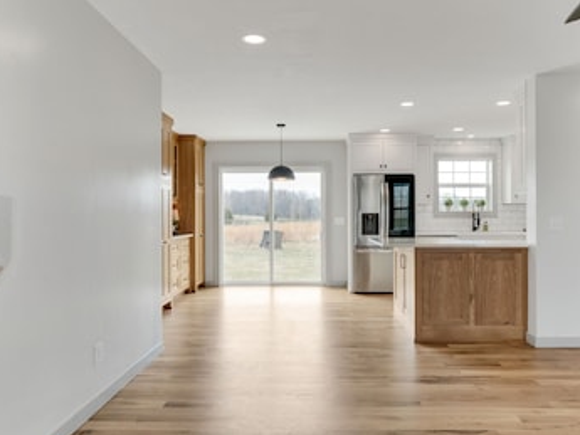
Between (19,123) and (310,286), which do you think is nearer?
(19,123)

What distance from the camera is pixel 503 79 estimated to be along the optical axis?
5.02 metres

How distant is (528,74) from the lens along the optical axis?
4.83 metres

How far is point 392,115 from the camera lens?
6.78 metres

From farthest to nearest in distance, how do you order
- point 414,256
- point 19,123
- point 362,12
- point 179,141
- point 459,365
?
point 179,141 → point 414,256 → point 459,365 → point 362,12 → point 19,123

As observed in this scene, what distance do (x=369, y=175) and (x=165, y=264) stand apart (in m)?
3.23

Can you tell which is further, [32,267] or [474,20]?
[474,20]

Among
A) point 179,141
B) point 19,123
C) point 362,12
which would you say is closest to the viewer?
point 19,123

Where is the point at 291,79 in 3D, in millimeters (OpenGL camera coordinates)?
(20, 1231, -5050)

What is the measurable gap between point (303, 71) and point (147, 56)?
1273 mm

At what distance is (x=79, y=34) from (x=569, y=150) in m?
3.98

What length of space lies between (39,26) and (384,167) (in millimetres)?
6062

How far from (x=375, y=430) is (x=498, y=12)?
254cm

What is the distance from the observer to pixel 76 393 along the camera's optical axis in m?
3.10

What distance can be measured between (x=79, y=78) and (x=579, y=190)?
4078mm

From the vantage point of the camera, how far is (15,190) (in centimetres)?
247

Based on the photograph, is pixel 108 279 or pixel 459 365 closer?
pixel 108 279

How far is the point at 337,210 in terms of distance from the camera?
30.0ft

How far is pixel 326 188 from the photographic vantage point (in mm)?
9143

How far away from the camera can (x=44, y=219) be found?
107 inches

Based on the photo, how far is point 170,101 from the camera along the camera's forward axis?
600 cm

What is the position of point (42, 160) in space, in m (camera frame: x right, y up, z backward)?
(-1.16, 0.27, -2.71)

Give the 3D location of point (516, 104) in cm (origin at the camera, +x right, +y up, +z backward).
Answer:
(246, 122, -601)
